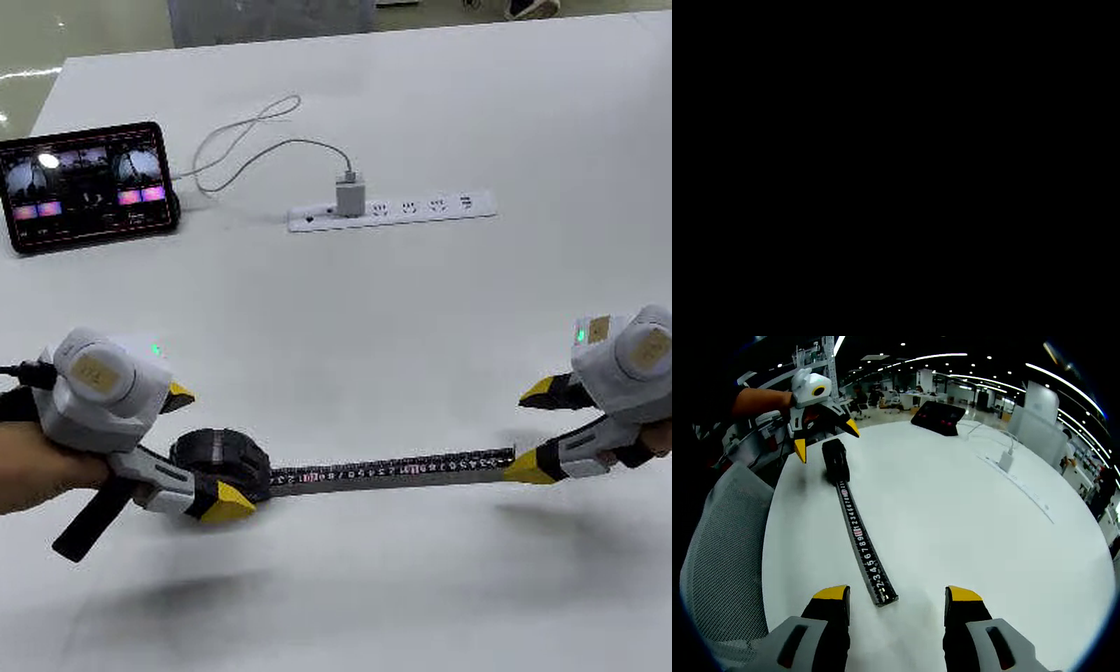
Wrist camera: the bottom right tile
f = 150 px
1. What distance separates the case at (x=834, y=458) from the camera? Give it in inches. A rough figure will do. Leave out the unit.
11
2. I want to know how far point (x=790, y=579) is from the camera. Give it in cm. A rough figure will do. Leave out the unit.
16
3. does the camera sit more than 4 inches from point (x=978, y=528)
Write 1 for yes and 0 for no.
1
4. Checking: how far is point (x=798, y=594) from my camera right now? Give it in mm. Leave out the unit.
145
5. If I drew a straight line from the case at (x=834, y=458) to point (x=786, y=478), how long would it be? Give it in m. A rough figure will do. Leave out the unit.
0.20
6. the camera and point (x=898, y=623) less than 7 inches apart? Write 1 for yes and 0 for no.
1
